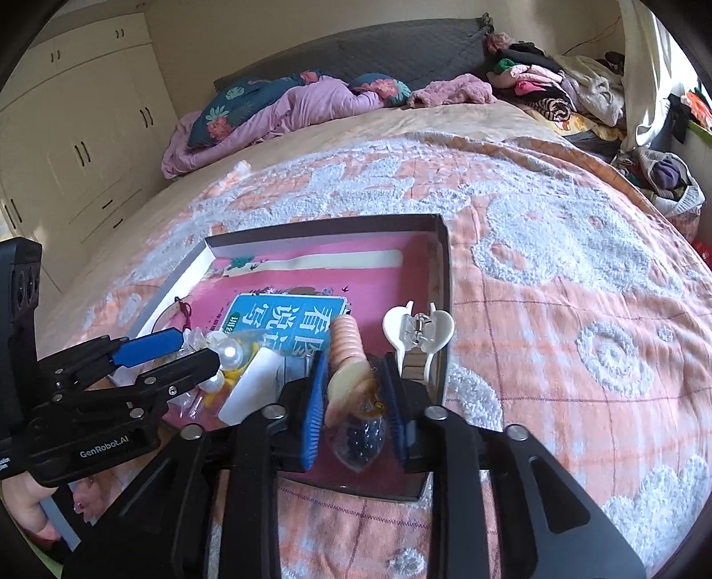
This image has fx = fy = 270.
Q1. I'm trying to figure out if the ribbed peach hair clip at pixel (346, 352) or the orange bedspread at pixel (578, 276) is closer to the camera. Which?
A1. The ribbed peach hair clip, it seems.

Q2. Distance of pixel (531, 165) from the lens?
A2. The depth is 36.2 cm.

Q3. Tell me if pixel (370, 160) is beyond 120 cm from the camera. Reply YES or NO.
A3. NO

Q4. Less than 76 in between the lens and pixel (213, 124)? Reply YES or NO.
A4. YES

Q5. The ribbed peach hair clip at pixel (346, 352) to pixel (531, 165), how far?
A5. 46.2 cm

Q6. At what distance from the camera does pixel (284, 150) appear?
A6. The camera is 84.3 cm from pixel (284, 150).

